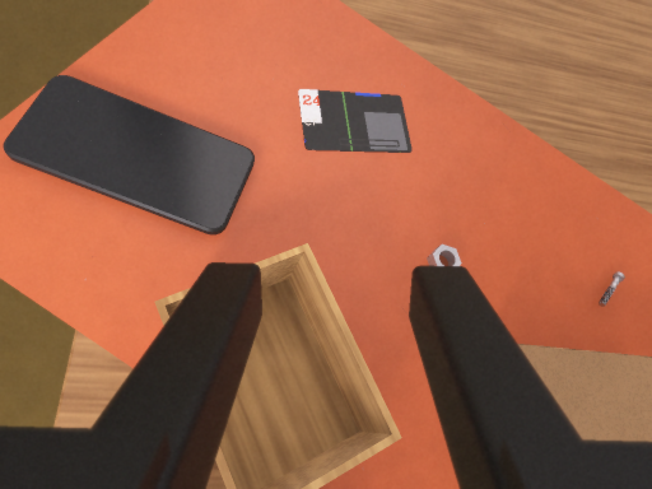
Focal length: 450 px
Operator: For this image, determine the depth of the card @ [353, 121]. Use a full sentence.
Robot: The estimated depth of the card @ [353, 121] from the camera is 35.2 centimeters.
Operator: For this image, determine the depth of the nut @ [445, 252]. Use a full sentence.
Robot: The estimated depth of the nut @ [445, 252] from the camera is 32.4 centimeters.
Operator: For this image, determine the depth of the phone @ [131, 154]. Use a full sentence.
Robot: The estimated depth of the phone @ [131, 154] from the camera is 29.0 centimeters.
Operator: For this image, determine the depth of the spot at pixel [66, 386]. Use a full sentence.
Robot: The estimated depth of the spot at pixel [66, 386] from the camera is 24.5 centimeters.
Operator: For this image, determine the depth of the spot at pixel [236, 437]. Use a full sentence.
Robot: The estimated depth of the spot at pixel [236, 437] from the camera is 25.3 centimeters.
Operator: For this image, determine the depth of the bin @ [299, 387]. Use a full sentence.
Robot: The estimated depth of the bin @ [299, 387] from the camera is 27.0 centimeters.
